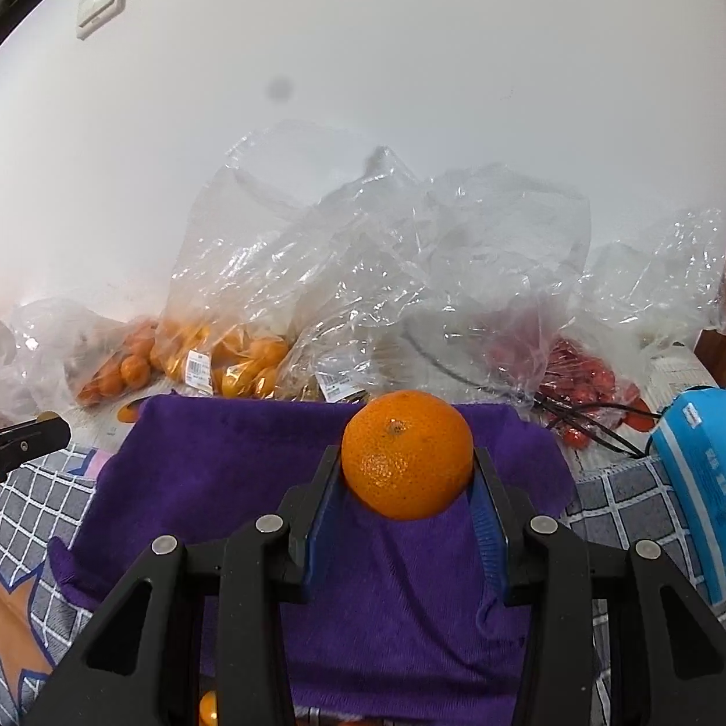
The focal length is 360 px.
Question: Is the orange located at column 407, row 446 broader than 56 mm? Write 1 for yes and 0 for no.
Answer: 0

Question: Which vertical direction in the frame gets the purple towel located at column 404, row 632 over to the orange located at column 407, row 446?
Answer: Up

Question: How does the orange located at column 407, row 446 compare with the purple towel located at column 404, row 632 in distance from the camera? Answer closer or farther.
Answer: Closer

